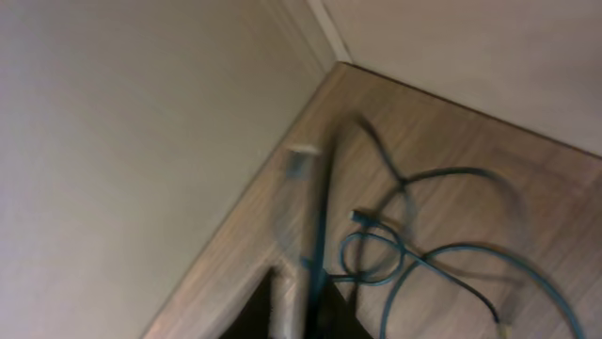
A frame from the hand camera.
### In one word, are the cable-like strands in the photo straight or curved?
Curved

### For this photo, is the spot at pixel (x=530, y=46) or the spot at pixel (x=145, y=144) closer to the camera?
the spot at pixel (x=530, y=46)

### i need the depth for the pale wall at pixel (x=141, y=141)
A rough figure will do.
376 mm

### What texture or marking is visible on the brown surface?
The brown surface has a faint, streaked grain resembling wood.

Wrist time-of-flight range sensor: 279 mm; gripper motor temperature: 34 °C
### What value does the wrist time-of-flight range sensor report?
279 mm

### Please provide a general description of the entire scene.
The photo shows a brown surface meeting pale upright surfaces at a corner. Dark teal, cable-like strands lie in loops and curves on the brown surface. Blurred dark shapes appear in the foreground near the bottom edge.

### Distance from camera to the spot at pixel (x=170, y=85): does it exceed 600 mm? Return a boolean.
false

